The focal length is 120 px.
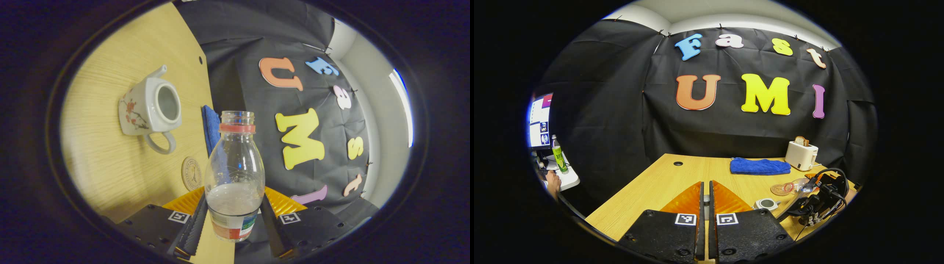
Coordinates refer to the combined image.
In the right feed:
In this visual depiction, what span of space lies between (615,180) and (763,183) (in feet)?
2.890

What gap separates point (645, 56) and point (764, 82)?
35.98 inches

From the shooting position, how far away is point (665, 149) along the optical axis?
2.608ft

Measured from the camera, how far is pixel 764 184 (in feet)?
1.361

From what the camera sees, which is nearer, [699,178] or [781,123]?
[699,178]

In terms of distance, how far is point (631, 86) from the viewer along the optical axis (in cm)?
60.5

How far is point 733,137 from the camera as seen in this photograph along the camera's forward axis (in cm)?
69.8

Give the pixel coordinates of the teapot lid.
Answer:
(704, 200)

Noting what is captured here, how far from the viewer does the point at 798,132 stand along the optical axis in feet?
2.036

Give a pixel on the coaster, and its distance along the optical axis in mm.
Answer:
(779, 189), 349 mm

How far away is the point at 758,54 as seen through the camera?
1.973ft

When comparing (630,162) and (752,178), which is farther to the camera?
(630,162)

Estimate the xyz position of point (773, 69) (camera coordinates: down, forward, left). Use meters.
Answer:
(-0.503, 0.597, -0.453)

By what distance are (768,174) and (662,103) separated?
0.799 metres

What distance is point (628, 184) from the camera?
32.8 centimetres

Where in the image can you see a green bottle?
(559, 156)

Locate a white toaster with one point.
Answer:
(800, 154)

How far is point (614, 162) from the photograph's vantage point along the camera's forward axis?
543 millimetres

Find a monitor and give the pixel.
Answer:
(540, 121)

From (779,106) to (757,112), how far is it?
16.8 cm

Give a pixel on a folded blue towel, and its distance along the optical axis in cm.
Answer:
(760, 166), 53.7 cm

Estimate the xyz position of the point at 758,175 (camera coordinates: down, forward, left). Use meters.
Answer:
(0.234, 0.490, -0.240)

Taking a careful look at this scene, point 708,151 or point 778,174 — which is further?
point 708,151
